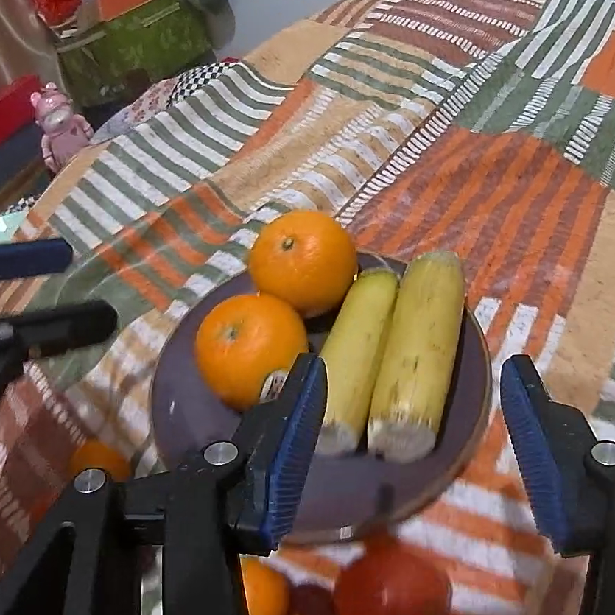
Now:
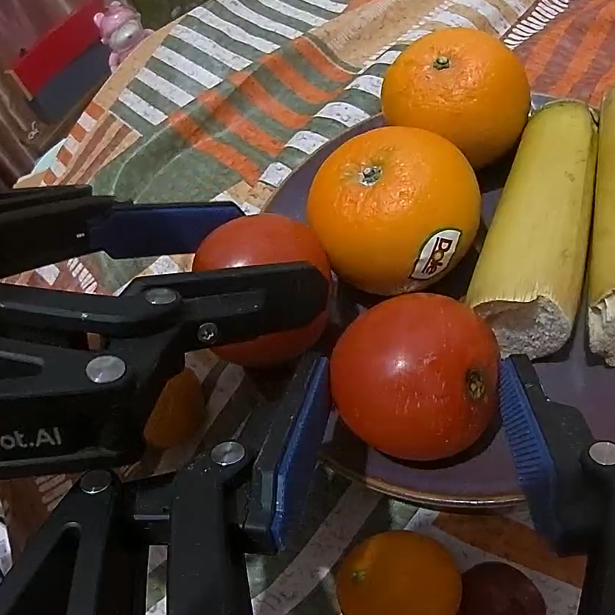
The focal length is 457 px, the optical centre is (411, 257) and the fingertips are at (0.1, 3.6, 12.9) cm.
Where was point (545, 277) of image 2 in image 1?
[338, 406]
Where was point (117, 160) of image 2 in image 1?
[58, 277]
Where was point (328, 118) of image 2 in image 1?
[215, 267]
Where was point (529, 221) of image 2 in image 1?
[334, 367]
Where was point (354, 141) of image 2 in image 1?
[224, 304]
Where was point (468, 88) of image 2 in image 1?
[304, 267]
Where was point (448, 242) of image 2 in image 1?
[280, 380]
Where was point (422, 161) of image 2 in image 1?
[265, 326]
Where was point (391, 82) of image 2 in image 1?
[253, 255]
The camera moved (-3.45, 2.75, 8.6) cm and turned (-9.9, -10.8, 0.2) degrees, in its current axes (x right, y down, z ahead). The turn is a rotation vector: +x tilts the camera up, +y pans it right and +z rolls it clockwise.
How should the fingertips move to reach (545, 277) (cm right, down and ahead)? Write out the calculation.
Same point in image 1: (338, 406)
Lens distortion: too large to triangulate
Depth by eye ≈ 12.7 cm
Right of the camera ≈ 3.9 cm
Down from the camera ≈ 0.6 cm
From the fingertips = (right, down, depth) − fingertips = (3.9, 0.6, 12.7) − (0.1, 3.6, 12.9) = (3.8, -3.0, -0.2) cm
If I closed now, would that point be between the fingertips? no
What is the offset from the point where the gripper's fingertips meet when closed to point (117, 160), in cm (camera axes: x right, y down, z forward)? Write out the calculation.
Same point in image 1: (58, 277)
Lens distortion: too large to triangulate
Depth by eye ≈ 25.0 cm
Right of the camera ≈ -19.3 cm
Down from the camera ≈ -6.4 cm
From the fingertips = (right, down, depth) − fingertips = (-19.3, -6.4, 25.0) − (0.1, 3.6, 12.9) = (-19.4, -10.0, 12.1) cm
If I closed now, would that point be between the fingertips? no
